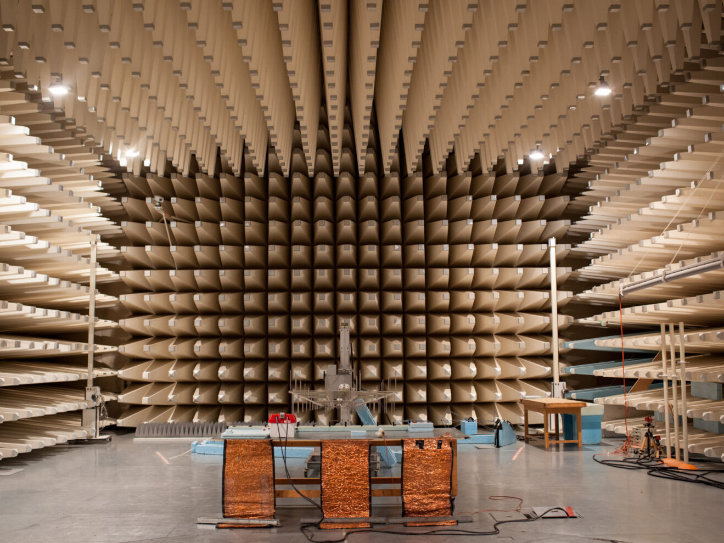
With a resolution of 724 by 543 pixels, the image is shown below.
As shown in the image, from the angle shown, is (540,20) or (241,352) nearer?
(540,20)

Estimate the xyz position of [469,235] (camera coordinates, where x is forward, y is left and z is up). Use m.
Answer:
(10.72, -1.81, 0.60)

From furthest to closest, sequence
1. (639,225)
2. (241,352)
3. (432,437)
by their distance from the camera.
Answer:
1. (241,352)
2. (639,225)
3. (432,437)

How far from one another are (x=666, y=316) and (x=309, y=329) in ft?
17.5

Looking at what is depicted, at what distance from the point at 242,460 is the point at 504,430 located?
15.2ft

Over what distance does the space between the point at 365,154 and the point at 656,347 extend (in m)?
4.87

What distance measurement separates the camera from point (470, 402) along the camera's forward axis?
10.7 meters

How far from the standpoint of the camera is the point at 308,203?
11016mm

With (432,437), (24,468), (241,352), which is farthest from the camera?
(241,352)

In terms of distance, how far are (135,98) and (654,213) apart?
636 cm

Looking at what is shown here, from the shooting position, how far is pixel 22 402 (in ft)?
25.7

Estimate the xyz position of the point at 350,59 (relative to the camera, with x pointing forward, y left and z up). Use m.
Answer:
(8.92, 0.16, 2.97)

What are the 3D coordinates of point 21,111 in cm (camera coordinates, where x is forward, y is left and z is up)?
(823, 440, 207)

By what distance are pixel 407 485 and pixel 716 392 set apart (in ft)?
15.3

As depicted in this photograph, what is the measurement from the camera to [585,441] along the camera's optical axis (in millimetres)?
8924

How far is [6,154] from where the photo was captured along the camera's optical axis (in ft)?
21.0

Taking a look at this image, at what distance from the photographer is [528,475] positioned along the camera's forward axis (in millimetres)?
6478

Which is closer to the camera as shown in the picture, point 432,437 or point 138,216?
point 432,437

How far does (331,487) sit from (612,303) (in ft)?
24.9

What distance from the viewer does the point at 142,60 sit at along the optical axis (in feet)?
21.6

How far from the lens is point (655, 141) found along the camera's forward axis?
25.0 feet

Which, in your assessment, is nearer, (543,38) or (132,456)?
(543,38)

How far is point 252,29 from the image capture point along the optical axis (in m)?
6.30
